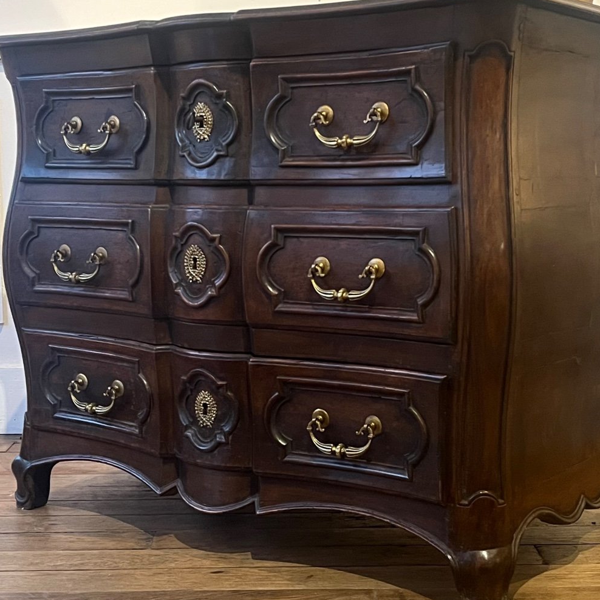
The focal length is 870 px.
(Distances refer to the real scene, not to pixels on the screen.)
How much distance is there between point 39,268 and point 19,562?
22.4 inches

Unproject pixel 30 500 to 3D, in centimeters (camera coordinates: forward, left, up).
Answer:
(192, 59, -44)

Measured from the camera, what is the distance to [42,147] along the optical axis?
1.74 meters

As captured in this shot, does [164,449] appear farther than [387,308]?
Yes

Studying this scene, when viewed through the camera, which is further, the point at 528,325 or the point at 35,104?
the point at 35,104

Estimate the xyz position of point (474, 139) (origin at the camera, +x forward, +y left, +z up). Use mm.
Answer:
(1301, -261, 239)

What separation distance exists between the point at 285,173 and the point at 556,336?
0.52 meters

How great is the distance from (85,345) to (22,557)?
0.42 metres

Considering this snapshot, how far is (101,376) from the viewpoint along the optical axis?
5.69ft

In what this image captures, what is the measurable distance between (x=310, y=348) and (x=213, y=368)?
20 centimetres

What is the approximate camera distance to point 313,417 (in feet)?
4.89

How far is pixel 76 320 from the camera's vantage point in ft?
5.74

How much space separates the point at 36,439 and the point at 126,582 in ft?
1.49

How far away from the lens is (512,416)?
4.51ft

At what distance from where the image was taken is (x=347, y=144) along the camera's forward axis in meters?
1.38

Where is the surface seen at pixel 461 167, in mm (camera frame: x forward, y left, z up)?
(1308, -243, 200)

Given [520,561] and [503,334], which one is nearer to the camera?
[503,334]

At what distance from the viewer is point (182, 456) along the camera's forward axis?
1644 mm

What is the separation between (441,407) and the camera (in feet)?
4.49

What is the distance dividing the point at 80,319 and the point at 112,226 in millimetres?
215

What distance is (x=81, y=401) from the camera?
177cm
